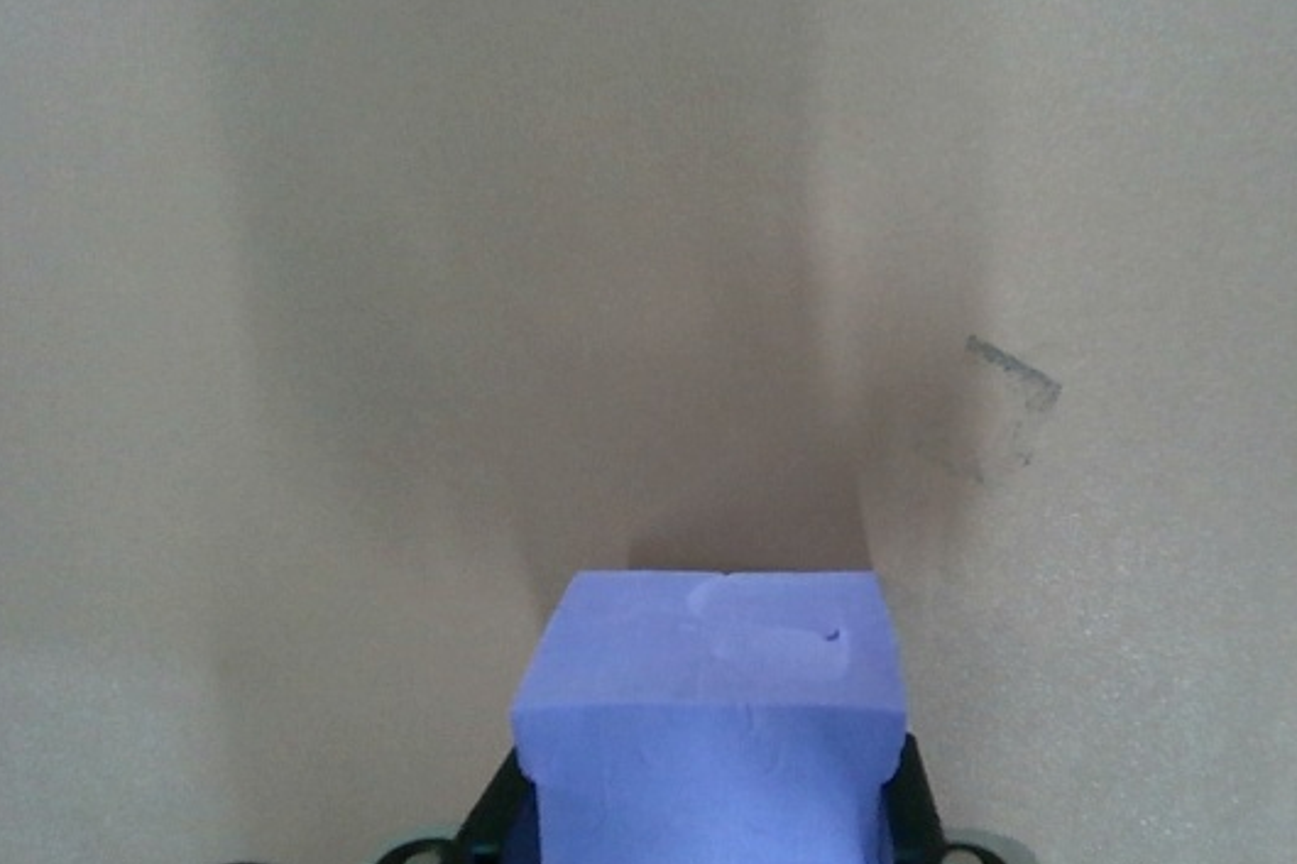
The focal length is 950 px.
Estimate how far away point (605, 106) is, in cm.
17.8
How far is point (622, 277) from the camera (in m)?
0.184
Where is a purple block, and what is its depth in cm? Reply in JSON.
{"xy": [710, 718], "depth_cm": 13.3}
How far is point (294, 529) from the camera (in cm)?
20.4
